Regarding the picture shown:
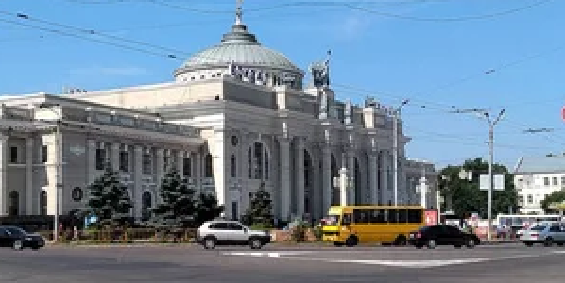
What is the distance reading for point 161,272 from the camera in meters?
28.7

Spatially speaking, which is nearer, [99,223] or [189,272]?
[189,272]

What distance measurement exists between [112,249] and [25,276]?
23404mm

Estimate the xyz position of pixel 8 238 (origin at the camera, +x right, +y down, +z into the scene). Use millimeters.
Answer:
(-15997, 5680, 54719)

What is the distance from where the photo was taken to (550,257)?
40908 millimetres

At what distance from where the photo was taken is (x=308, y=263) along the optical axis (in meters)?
35.2

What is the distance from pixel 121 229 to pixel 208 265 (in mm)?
32559

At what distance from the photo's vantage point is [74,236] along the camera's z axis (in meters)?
63.5

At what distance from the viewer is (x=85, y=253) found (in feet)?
149

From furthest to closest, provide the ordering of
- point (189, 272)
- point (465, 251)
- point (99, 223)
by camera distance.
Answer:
point (99, 223) > point (465, 251) > point (189, 272)

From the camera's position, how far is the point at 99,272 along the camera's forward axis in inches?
1139

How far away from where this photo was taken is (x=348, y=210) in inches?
2307

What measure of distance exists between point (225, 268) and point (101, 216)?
140ft

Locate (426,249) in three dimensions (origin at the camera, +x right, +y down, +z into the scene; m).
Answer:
(7.60, 5.76, 50.28)

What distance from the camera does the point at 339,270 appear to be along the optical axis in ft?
98.8

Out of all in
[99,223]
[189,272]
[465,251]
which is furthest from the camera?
[99,223]

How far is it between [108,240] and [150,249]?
1290cm

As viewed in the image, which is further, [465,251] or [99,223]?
[99,223]

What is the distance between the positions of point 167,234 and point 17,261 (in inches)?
1022

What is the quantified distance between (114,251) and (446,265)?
66.0ft

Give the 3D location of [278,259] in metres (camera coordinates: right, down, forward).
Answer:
(-0.16, 4.77, 38.11)

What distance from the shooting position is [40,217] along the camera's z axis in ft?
259
